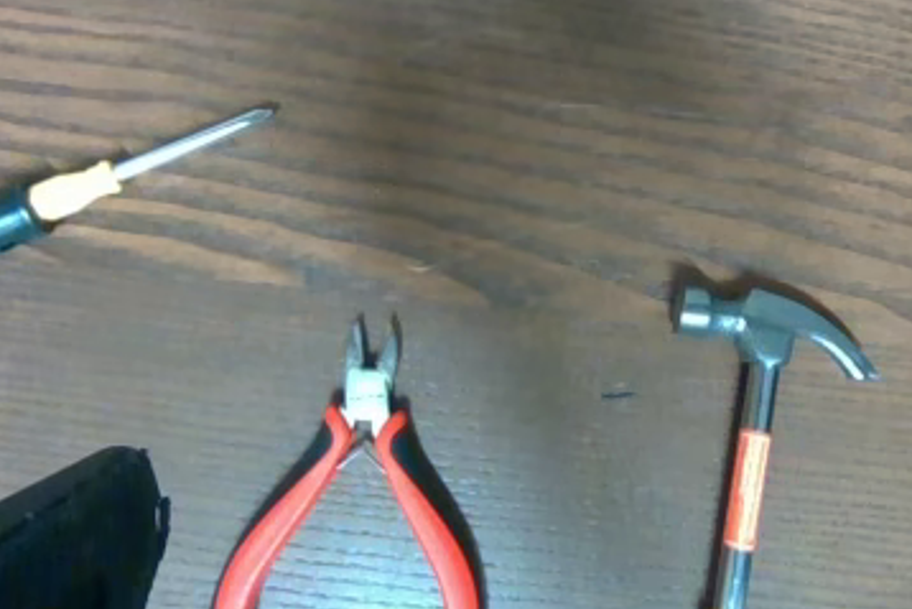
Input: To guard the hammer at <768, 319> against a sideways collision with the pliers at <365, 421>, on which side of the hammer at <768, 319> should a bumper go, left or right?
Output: left
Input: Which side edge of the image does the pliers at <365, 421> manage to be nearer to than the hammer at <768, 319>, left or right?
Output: left
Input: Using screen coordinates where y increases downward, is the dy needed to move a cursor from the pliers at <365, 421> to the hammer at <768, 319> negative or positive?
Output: negative
